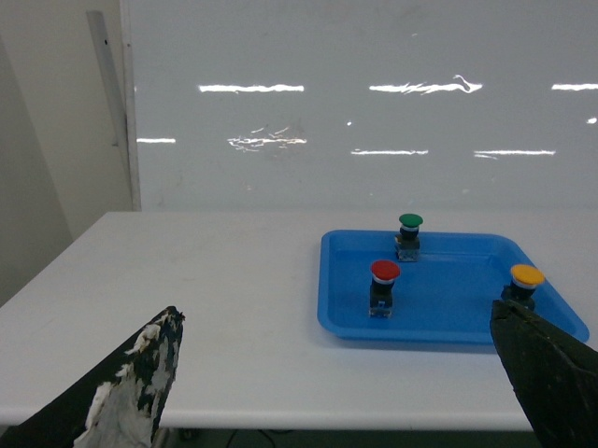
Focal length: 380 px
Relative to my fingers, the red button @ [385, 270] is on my right.
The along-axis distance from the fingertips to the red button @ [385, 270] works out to 0.314 m.
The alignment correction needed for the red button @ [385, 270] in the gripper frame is 0.092 m right and 0.216 m down.
